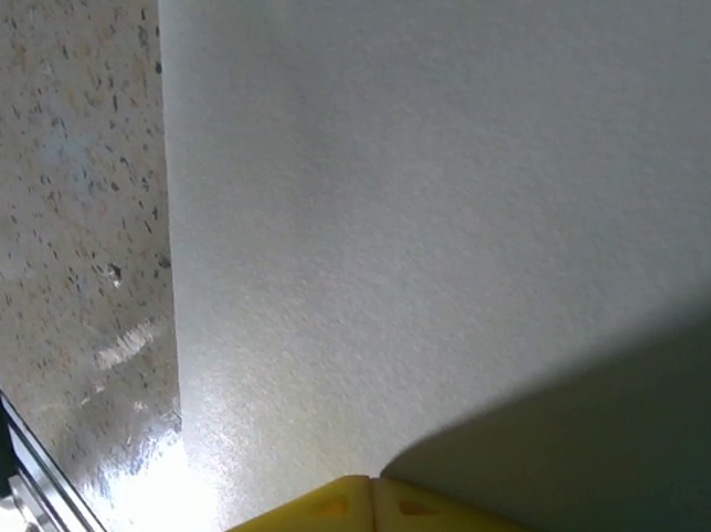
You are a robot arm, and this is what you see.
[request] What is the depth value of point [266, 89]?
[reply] 0.08 m
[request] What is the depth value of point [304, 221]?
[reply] 0.09 m
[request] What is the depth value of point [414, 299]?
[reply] 0.08 m
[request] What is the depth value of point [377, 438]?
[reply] 0.09 m
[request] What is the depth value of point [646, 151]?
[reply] 0.05 m
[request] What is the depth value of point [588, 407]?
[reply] 0.06 m
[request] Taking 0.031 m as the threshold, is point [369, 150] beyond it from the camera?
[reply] yes
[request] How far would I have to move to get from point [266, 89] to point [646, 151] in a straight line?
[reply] 0.05 m
